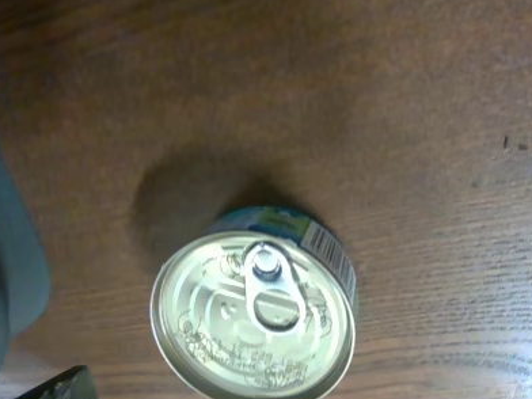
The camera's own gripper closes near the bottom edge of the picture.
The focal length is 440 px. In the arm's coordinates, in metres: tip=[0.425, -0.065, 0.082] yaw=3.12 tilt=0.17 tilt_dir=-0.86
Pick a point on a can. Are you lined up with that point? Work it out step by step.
Can: pixel (254, 299)
Spot straight below the gripper: (349, 270)
Error right in the image ≈ -0.034 m
Error up in the image ≈ -0.010 m
Image right, in the arm's axes = (cos(yaw), sin(yaw)) = (cos(3.12), sin(3.12)) = (-1.000, 0.022)
Image up, in the arm's axes = (-sin(yaw), cos(yaw)) = (-0.022, -1.000)
Move = error right × image right + error up × image up = -0.034 × (-1.000, 0.022) + (-0.010) × (-0.022, -1.000) = (0.034, 0.009) m
Target = tip + move = (0.425, -0.065) + (0.034, 0.009) = (0.459, -0.056) m
Length of the move = √(0.034² + 0.009²) = 0.035 m
Lined up (within 0.02 m)? 0.035 ≥ 0.02, so no
